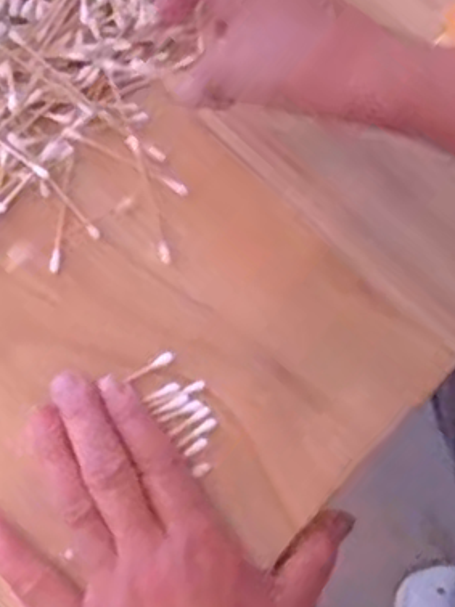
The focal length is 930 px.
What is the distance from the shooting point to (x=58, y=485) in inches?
16.60

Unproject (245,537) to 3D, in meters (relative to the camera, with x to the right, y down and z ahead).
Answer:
(0.008, 0.101, 0.427)

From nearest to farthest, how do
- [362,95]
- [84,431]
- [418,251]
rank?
[362,95]
[84,431]
[418,251]

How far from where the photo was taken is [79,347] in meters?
0.462

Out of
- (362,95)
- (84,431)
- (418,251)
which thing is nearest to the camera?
(362,95)

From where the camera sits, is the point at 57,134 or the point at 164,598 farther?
the point at 57,134

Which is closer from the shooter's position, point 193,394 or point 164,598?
point 164,598

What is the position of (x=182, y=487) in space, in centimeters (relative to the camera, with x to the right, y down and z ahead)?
(-1.9, 7.9, 42.5)

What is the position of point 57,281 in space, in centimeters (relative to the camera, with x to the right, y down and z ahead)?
(-8.6, -1.2, 47.3)

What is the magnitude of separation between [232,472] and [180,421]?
3.3 centimetres

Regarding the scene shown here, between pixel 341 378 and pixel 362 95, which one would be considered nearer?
pixel 362 95

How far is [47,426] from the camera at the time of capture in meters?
0.438

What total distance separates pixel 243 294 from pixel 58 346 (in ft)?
0.309

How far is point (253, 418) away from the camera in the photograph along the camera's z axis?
44.8 centimetres

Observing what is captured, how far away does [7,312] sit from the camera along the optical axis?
18.37 inches

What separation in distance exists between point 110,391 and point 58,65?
0.589 ft

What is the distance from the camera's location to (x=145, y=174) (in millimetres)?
487

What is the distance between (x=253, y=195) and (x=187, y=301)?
0.068 metres

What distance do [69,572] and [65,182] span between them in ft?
0.618

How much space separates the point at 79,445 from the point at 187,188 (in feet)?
0.473

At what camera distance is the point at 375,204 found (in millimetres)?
485

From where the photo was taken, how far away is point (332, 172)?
0.492 meters

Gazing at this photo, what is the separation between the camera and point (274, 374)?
1.501 feet
